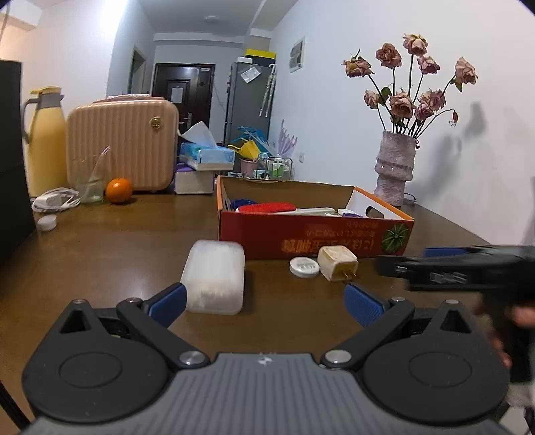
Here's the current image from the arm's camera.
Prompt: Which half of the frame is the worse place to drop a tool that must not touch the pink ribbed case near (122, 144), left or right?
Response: left

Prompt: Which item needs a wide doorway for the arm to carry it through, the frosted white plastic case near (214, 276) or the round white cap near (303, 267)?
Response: the frosted white plastic case

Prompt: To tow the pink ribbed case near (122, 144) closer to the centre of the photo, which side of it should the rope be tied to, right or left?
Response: right

